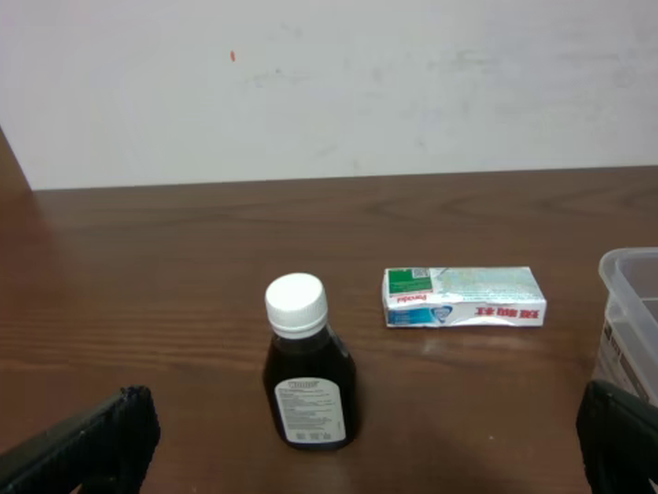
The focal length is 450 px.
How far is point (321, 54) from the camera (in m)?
0.524
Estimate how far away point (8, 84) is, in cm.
57.2
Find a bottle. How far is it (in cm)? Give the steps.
Pixel: (309, 375)
Endpoints: (265, 365), (351, 358)
Apparent span = sqrt((351 - 265)**2 + (365 - 358)**2) = 86 px
Physical span ~ 4.7 cm
Depth = focal length * physical span / apparent span = 450 * 4.7 / 86 = 24.6 cm
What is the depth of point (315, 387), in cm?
23.8
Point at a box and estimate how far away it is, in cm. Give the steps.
Pixel: (433, 297)
Endpoints: (383, 297), (543, 297)
Apparent span = 543 - 383 = 160 px
Physical span ~ 11.9 cm
Depth = focal length * physical span / apparent span = 450 * 11.9 / 160 = 33.5 cm
